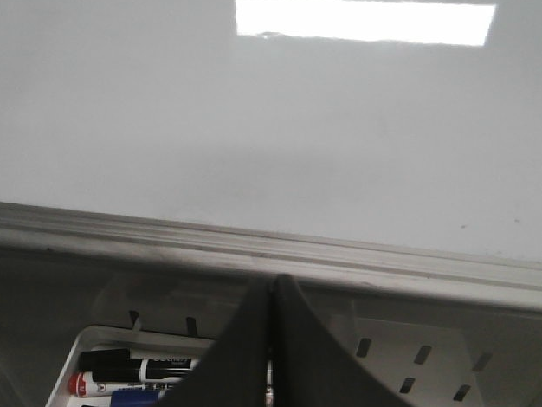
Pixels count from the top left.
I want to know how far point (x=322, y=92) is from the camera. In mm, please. Estimated at 201 mm.
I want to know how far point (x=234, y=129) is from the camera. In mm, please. Estimated at 200 mm.
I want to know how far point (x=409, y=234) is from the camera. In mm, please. Estimated at 188 mm.
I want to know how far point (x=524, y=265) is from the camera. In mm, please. Estimated at 183 mm.
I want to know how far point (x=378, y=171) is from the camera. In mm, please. Estimated at 196 mm.
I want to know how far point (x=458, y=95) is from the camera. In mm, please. Estimated at 201 mm.
